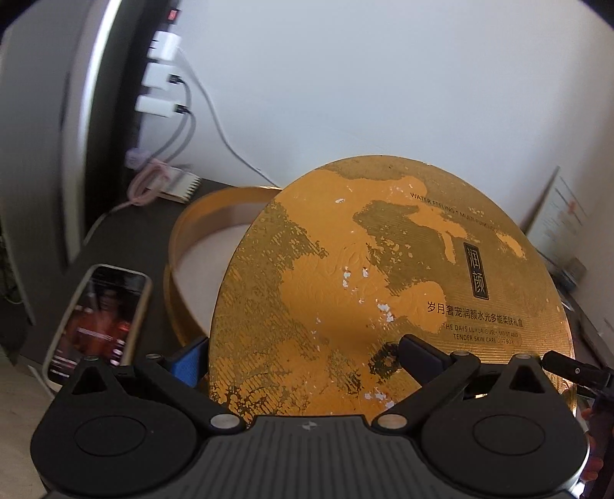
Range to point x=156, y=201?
roughly 0.422 m

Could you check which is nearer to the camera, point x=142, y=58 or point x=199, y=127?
point x=142, y=58

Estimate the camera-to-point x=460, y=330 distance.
roughly 0.162 m

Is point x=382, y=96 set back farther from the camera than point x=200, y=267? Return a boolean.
true

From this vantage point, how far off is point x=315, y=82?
roughly 0.469 m

